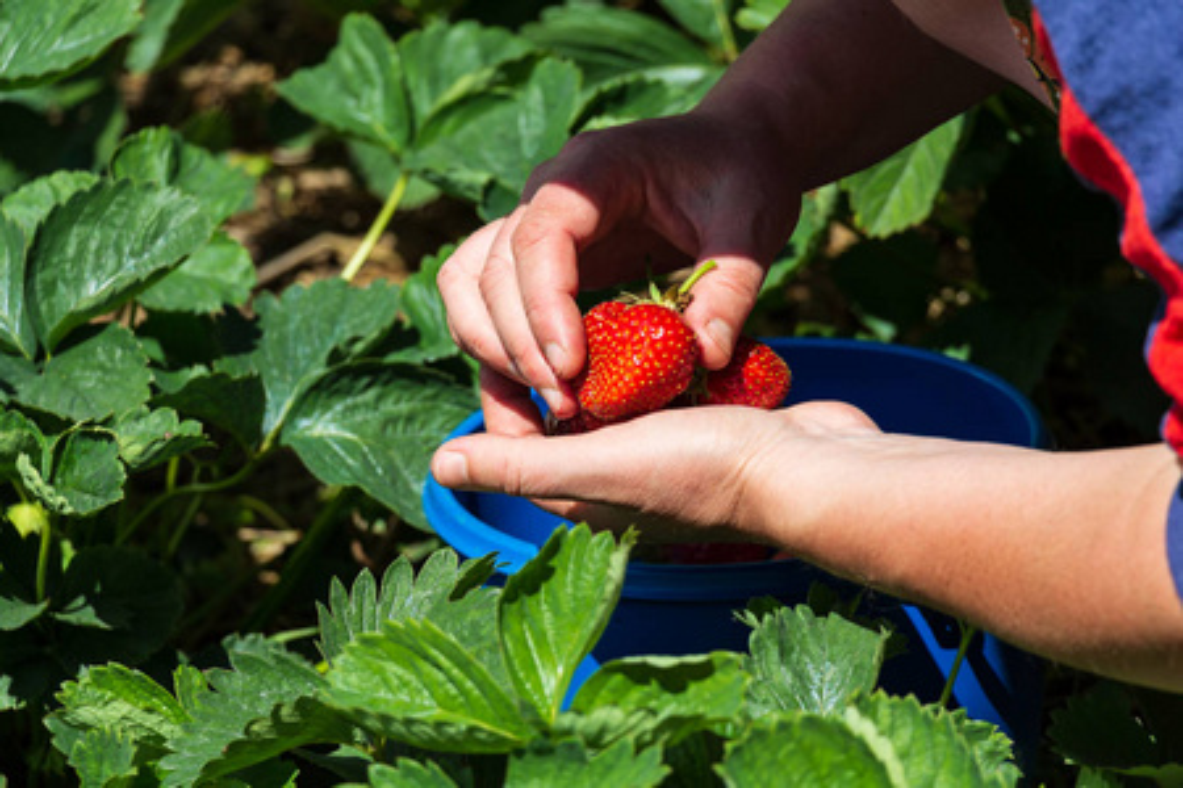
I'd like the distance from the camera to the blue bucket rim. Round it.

The depth is 92 centimetres.

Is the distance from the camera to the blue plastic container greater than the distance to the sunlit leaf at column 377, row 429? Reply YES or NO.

NO

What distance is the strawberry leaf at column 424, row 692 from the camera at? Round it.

I'd estimate 80 centimetres.

